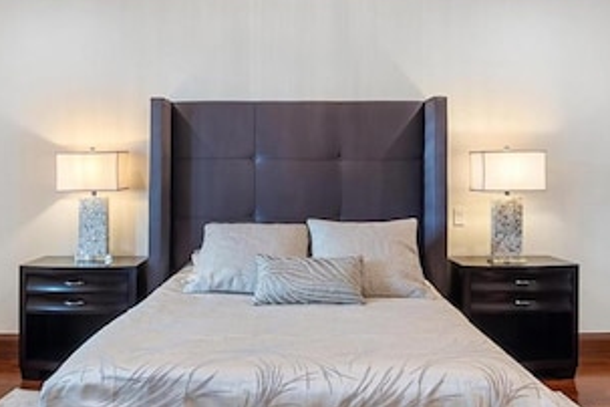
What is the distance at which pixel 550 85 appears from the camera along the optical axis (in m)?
4.35

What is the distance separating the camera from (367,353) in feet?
7.01

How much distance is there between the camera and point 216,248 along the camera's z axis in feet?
11.8

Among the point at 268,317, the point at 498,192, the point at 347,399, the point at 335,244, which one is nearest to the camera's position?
the point at 347,399

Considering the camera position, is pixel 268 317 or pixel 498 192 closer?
pixel 268 317

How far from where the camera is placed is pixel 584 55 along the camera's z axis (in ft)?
14.3

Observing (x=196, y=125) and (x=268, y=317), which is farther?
(x=196, y=125)

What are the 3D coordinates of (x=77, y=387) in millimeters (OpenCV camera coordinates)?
(-685, 557, 1997)

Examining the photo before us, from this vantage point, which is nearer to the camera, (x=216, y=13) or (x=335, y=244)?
(x=335, y=244)

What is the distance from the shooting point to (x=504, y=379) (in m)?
1.95

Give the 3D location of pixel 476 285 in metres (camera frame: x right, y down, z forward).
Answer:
(1.07, 0.50, 3.91)

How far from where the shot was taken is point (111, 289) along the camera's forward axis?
3992 millimetres

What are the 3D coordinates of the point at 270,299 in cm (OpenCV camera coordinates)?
(-16, 46, 312)

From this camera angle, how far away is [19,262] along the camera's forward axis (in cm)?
453

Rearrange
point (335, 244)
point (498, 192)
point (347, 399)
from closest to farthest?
point (347, 399)
point (335, 244)
point (498, 192)

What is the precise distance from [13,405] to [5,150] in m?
1.80

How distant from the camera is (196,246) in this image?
13.8 feet

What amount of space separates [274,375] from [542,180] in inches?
105

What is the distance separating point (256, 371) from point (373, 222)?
81.0 inches

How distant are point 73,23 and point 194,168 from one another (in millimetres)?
1365

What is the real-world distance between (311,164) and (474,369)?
240 centimetres

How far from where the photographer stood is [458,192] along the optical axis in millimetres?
4384

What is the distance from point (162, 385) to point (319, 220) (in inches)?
81.2
